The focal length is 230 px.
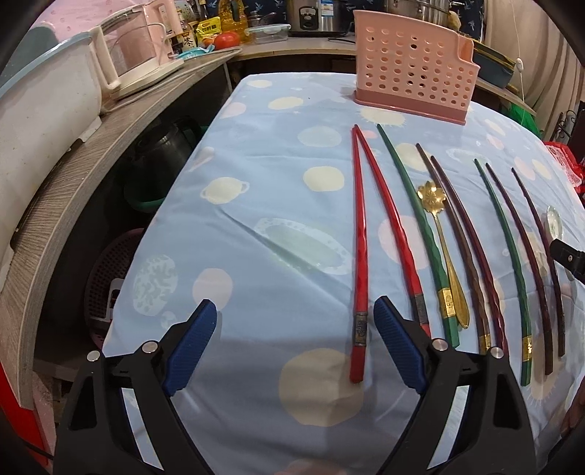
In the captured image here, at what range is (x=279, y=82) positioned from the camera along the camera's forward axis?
35.8 centimetres

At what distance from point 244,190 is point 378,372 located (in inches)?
6.72

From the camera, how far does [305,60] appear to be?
509 mm

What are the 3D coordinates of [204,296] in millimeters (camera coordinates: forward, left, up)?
(138, 59, -40)

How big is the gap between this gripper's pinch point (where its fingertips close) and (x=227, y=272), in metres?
0.05

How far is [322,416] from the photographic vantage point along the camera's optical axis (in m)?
0.09

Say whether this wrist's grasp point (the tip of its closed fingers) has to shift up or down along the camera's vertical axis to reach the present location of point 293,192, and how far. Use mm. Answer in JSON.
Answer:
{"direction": "up", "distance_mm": 71}

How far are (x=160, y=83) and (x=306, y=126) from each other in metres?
0.34

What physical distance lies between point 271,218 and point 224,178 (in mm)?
72

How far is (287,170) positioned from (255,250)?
86 millimetres

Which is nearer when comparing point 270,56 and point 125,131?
point 125,131

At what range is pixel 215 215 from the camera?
0.579 feet

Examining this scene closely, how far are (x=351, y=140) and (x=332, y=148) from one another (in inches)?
1.02

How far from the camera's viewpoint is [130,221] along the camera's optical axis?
49.6 centimetres

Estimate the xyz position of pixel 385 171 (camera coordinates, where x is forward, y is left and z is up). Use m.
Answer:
(0.189, -0.085, 0.060)

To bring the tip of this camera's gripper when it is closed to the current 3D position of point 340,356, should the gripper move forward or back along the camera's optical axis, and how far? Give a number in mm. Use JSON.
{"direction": "back", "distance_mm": 20}

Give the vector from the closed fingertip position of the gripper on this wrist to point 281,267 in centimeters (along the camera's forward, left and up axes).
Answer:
(1.5, 0.7, 1.5)

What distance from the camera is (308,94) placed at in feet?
1.00

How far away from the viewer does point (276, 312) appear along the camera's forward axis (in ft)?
0.42

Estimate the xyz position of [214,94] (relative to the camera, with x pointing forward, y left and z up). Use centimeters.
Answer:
(53.9, 23.1, 42.0)

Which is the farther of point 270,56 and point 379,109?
point 270,56

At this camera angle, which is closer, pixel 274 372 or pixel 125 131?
pixel 274 372

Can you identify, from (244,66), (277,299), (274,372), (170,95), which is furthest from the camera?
(244,66)

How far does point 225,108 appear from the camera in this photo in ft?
1.01

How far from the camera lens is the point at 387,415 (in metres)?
0.09

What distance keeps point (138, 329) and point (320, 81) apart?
1.476 feet

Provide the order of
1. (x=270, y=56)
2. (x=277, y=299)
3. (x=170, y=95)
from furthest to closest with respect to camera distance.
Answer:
(x=270, y=56), (x=170, y=95), (x=277, y=299)
